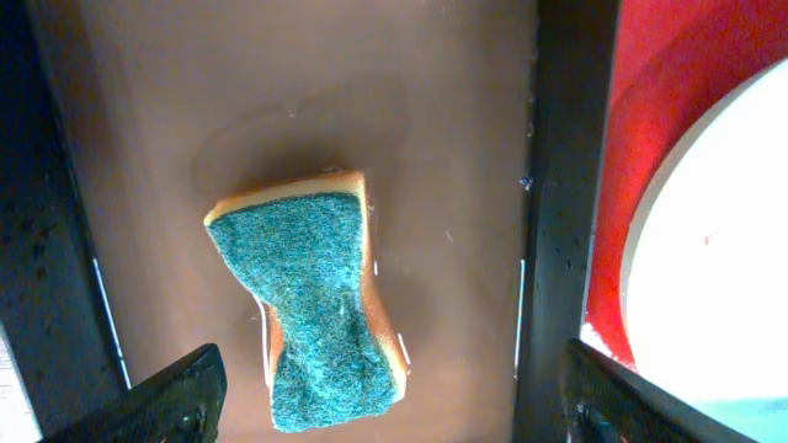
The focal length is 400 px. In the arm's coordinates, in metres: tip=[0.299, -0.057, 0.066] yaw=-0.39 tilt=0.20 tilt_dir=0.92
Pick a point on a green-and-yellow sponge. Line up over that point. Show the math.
Green-and-yellow sponge: pixel (313, 295)
Going straight down, the gripper lands at: (383, 259)
Gap right in the picture ≈ -0.024 m
Gap up in the picture ≈ -0.004 m
Picture right, in the arm's axes = (cos(yaw), sin(yaw)) = (cos(-0.39), sin(-0.39)) = (0.925, -0.380)
Picture up, in the arm's axes = (-sin(yaw), cos(yaw)) = (0.380, 0.925)
Move = gap right * picture right + gap up * picture up = -0.024 * (0.925, -0.380) + (-0.004) * (0.380, 0.925) = (-0.024, 0.005) m
Target = tip + move = (0.299, -0.057) + (-0.024, 0.005) = (0.275, -0.052) m
Distance to move = sqrt((-0.024)^2 + 0.005^2) = 0.025 m
Already lined up (within 0.02 m)? 0.025 >= 0.02, so no
